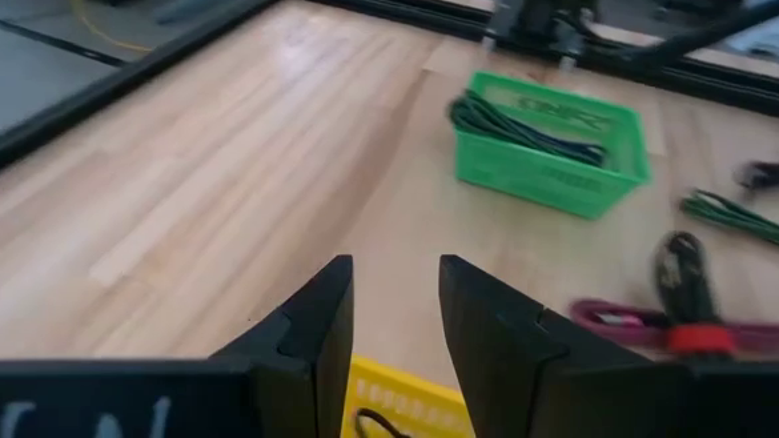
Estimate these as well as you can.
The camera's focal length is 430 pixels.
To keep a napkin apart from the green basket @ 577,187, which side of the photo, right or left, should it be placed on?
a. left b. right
a. left
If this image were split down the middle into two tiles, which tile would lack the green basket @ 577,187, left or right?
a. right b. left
b. left
